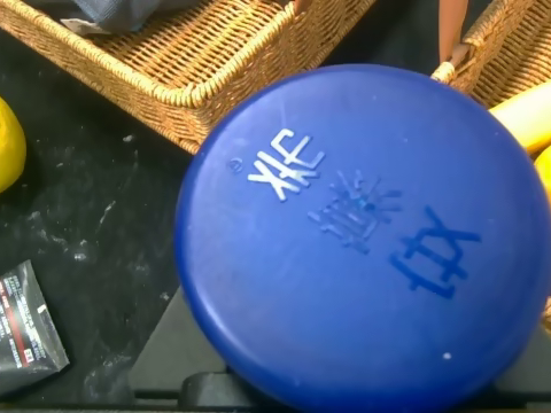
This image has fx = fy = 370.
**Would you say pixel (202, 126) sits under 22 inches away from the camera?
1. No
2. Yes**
2. Yes

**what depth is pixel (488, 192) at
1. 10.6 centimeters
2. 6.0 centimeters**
2. 6.0 centimeters

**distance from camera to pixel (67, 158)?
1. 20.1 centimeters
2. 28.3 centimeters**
2. 28.3 centimeters

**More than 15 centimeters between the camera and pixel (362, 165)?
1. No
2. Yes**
1. No

